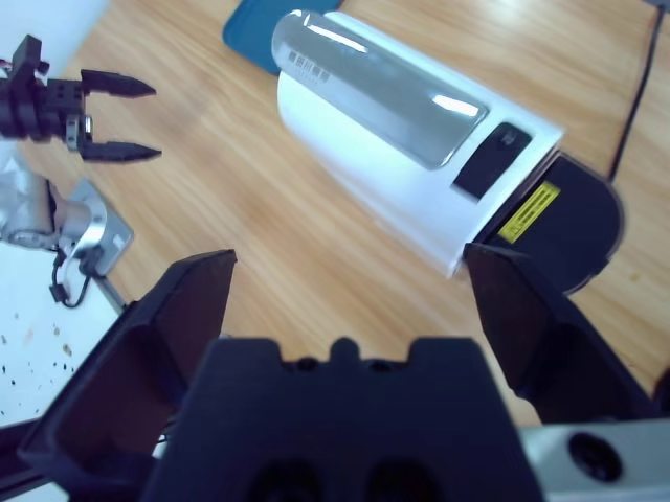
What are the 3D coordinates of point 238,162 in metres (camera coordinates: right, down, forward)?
(-0.172, -0.168, 0.503)

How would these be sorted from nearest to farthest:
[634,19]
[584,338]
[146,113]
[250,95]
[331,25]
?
[584,338] → [331,25] → [634,19] → [250,95] → [146,113]

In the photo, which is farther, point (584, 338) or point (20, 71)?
point (20, 71)

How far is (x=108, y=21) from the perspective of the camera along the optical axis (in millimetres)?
645

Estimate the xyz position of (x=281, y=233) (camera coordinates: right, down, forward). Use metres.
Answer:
(-0.095, -0.049, 0.465)

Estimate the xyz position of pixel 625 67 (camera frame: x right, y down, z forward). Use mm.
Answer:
(335, -238, 355)

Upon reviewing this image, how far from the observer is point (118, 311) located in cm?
54.2

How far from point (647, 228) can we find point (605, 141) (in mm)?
109

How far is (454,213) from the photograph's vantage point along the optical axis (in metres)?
0.193

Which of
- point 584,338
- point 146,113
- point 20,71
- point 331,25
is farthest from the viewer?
point 146,113

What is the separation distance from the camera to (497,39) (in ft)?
1.325

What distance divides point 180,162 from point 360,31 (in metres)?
0.431

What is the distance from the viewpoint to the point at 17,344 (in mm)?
617

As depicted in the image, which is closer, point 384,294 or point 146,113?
point 384,294

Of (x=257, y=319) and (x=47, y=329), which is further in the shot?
(x=47, y=329)

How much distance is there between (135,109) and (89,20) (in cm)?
33.5

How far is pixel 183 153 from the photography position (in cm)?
53.9

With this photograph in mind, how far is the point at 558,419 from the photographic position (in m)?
0.077

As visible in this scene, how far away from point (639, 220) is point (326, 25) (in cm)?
37.8

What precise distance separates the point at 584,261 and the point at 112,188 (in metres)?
0.716

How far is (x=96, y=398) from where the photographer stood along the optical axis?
60mm

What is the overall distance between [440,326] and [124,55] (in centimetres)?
78.8

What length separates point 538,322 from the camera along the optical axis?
0.080 m
